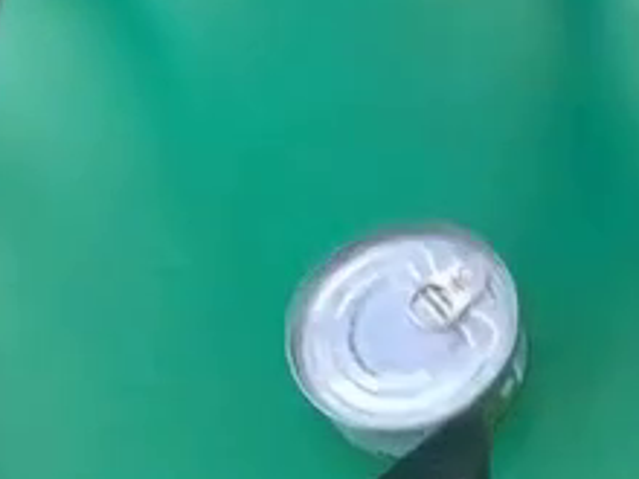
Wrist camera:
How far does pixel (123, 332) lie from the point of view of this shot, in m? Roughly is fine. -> About 0.43 meters from the camera.
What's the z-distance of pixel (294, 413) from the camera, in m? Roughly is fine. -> The camera is 0.38 meters from pixel (294, 413).
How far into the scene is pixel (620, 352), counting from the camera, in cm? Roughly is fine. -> I'd estimate 34 centimeters.
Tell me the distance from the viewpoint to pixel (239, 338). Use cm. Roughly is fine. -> Roughly 40 centimeters.
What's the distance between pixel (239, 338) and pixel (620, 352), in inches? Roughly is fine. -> 6 inches
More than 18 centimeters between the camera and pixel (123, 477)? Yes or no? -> yes
